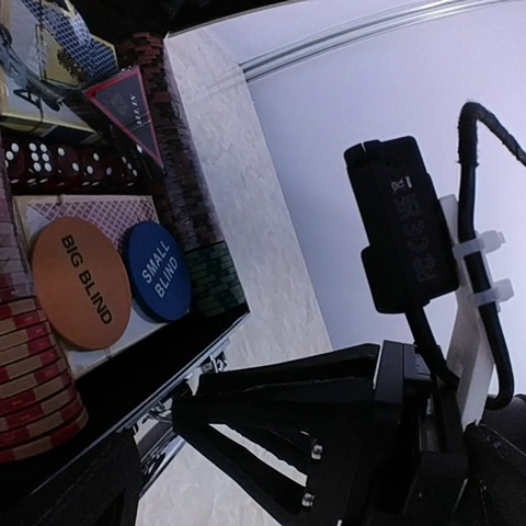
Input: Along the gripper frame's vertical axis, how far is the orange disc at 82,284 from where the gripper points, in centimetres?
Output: up by 2.8 centimetres
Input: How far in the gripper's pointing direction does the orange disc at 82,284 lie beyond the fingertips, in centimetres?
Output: 4.3 centimetres
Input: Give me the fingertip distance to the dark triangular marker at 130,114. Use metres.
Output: 0.171 metres
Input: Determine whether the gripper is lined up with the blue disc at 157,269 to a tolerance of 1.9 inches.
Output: no
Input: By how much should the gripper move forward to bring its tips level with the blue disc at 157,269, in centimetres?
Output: 8.9 centimetres
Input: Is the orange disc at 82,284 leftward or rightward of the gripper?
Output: left
